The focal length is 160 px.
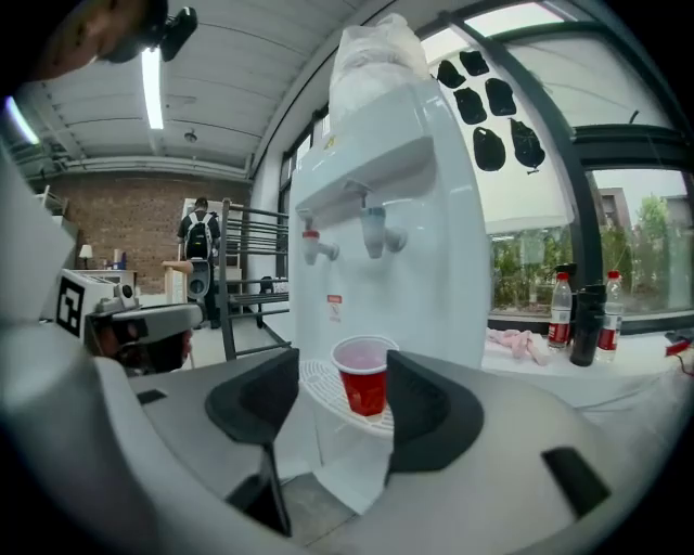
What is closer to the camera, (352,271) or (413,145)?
(413,145)

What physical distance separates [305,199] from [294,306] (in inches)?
7.34

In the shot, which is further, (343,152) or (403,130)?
(343,152)

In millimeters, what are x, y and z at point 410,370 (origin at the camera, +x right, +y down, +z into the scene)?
(29, 45, 67)

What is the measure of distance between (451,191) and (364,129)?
0.445ft

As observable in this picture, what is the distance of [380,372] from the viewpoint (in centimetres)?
13.4

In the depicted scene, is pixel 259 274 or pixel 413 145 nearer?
pixel 413 145

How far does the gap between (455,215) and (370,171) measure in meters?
0.112

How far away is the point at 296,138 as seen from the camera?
6.105 ft

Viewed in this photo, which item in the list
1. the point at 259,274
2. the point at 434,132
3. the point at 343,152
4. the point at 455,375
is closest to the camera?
the point at 455,375

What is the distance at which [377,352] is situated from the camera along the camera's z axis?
0.191 meters

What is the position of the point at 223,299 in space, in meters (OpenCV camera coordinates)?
(-0.351, 0.074, 0.399)

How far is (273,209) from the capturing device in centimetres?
207.3

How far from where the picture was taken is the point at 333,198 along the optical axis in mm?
234

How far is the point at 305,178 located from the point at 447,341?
310mm

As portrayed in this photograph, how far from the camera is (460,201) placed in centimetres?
11.3

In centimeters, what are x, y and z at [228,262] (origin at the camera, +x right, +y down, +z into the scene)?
(-192.6, -17.5, 231.0)

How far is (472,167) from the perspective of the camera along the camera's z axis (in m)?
0.102

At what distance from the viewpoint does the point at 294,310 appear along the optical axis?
0.286 m

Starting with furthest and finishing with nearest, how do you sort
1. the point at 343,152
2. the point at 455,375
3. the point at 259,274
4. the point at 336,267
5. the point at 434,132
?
the point at 259,274
the point at 336,267
the point at 343,152
the point at 434,132
the point at 455,375

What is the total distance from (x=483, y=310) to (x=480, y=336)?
0.069 feet

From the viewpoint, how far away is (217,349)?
3.645 ft

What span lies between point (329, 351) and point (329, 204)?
0.244 metres
